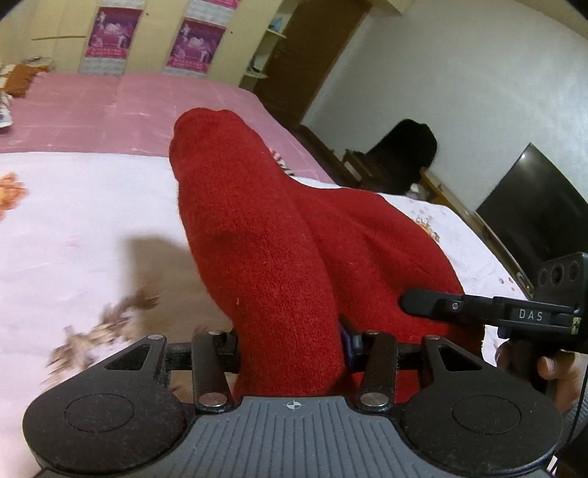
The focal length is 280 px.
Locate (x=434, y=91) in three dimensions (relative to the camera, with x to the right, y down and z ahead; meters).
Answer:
(1.305, -1.522, 1.964)

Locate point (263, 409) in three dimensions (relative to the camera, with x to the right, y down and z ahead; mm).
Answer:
(-7, 38, 61)

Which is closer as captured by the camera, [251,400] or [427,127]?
[251,400]

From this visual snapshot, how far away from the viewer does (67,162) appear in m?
0.309

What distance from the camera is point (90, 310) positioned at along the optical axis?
213 millimetres

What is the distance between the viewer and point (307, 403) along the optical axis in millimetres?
64

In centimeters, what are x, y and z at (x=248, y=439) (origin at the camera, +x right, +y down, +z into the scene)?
(-1.0, 4.1, 5.1)

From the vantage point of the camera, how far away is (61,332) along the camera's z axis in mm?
182

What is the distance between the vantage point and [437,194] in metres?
1.823

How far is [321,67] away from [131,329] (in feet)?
11.412

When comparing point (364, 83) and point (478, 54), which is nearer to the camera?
point (478, 54)

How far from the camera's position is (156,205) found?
34.5 centimetres

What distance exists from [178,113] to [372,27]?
9.202 feet

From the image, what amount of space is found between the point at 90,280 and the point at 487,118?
8.303ft

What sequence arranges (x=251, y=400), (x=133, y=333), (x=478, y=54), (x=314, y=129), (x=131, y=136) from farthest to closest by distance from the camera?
(x=314, y=129) → (x=478, y=54) → (x=131, y=136) → (x=133, y=333) → (x=251, y=400)

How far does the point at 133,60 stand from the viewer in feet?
4.990

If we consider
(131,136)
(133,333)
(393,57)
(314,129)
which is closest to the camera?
(133,333)

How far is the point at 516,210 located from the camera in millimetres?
1389

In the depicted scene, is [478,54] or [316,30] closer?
[478,54]

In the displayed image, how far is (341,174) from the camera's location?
2595 millimetres

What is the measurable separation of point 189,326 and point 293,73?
3.268 m

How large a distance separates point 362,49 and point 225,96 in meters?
2.124

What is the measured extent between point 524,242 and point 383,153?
57.03 inches
